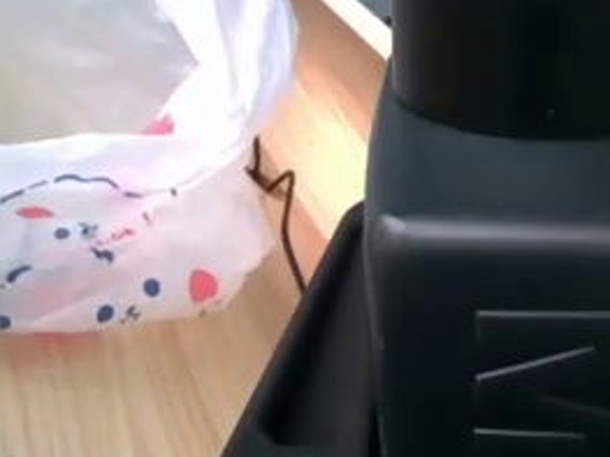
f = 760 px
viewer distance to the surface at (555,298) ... 6.5 centimeters
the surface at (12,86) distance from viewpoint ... 43.7 centimeters
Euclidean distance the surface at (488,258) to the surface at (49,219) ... 23.3 centimeters
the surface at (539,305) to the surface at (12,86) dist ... 41.7 centimeters
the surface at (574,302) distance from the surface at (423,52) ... 2.9 centimeters
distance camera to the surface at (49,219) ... 27.5 centimeters
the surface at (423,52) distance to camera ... 7.5 centimeters
